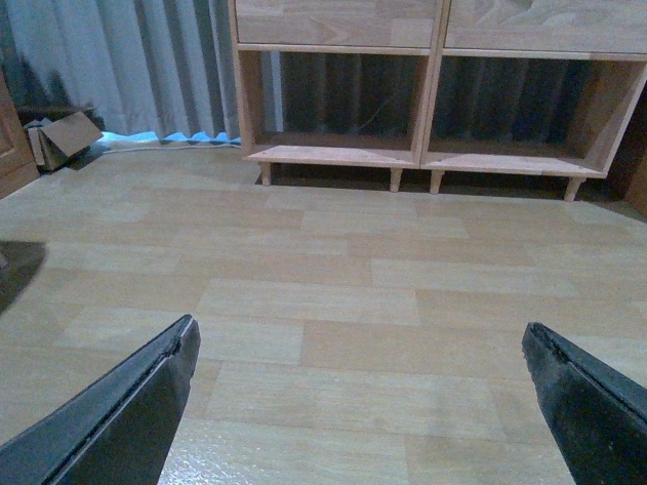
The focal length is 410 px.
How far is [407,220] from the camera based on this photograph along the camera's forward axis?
126.4 cm

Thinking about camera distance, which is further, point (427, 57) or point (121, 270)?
point (427, 57)

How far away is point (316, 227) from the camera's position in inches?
47.89

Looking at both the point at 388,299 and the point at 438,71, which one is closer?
the point at 388,299

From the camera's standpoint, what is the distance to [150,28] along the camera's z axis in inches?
65.69

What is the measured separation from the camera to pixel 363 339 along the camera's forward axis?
2.701ft

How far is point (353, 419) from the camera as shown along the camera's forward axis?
2.188 feet

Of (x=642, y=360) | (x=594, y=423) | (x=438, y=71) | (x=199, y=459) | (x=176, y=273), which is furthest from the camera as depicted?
(x=438, y=71)

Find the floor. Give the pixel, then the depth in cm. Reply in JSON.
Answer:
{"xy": [334, 293], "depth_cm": 94.6}

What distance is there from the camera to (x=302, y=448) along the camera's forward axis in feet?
2.04

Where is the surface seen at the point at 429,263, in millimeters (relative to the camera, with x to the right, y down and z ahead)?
(275, 54, 1064)

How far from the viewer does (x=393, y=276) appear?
1.01 metres

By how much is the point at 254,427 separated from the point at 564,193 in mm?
1380

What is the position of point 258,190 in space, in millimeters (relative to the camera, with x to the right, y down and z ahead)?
(-227, -183, 1442)

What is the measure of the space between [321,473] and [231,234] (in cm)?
73.0

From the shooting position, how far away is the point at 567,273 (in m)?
1.04

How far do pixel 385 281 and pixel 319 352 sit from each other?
278 millimetres

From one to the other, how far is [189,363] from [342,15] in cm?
126.3

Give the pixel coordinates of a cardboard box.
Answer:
[63, 134]
